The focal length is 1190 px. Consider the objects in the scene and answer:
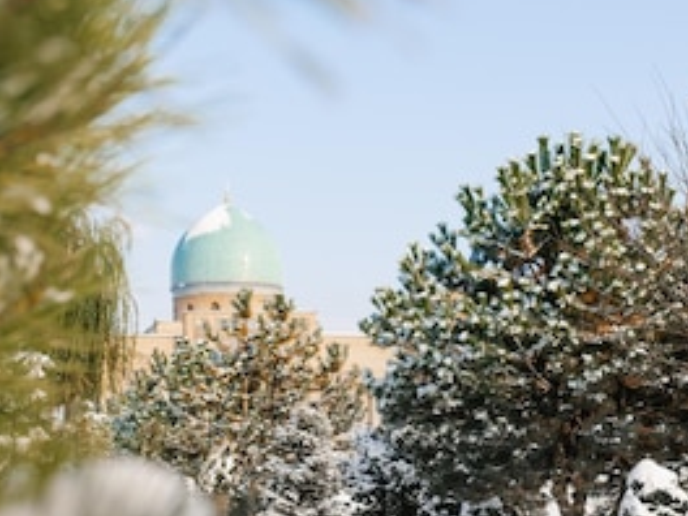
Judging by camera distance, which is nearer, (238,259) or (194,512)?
(194,512)

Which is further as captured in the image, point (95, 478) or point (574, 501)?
point (574, 501)

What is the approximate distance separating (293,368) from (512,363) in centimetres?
1519

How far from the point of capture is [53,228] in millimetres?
1208

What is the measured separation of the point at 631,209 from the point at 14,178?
19.0 metres

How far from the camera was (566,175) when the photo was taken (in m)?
20.0

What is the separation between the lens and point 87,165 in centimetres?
127

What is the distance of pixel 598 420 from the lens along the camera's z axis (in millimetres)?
20117

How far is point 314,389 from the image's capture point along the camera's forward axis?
35.8 metres

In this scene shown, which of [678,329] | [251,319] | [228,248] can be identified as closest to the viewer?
[678,329]

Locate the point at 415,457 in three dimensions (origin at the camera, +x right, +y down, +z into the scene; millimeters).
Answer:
(1375, 3844, 22918)

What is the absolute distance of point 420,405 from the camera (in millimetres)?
21058

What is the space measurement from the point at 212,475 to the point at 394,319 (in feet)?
47.3

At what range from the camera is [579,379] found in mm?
19098

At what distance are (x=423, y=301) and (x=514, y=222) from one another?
2.08m

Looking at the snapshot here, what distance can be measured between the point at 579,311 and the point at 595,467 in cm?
284

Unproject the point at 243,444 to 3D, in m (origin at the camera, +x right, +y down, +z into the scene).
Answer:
(-2.95, 5.48, 34.80)

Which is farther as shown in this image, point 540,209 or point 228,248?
point 228,248

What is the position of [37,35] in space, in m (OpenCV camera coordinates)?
(-0.23, -0.16, 0.87)

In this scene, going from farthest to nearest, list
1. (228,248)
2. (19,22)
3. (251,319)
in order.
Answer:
1. (228,248)
2. (251,319)
3. (19,22)

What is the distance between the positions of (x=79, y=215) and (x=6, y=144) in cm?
40

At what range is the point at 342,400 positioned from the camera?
4457 cm

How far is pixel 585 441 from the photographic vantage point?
66.3ft
